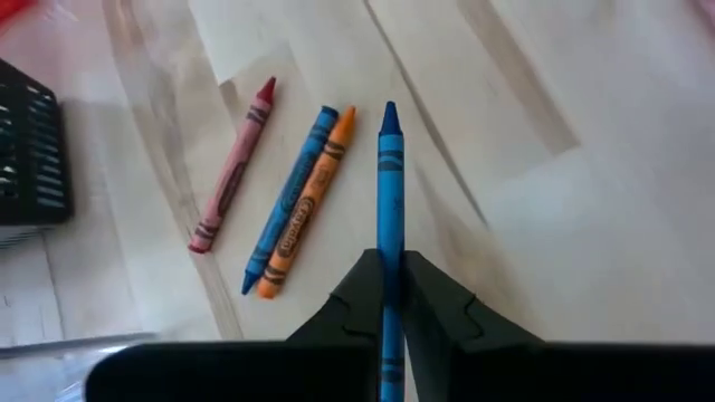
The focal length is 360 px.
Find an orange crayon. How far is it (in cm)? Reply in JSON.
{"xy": [341, 134], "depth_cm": 15.6}
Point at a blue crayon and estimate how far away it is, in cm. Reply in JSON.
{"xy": [311, 150], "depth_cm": 16.0}
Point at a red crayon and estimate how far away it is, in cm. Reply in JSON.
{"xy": [259, 111], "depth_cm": 17.2}
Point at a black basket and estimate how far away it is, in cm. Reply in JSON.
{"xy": [36, 189], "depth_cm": 18.9}
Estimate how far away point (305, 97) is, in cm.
17.2
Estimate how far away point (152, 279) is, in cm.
18.6
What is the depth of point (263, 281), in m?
0.159
